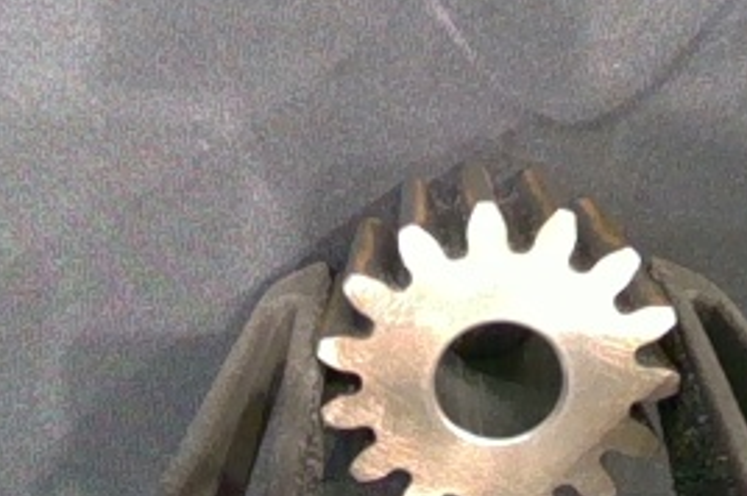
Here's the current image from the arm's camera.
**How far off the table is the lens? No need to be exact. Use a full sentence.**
The lens's height over the table is 5 inches.

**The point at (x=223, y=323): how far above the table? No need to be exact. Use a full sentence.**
Measured up from the table, the point at (x=223, y=323) is at 0 inches.

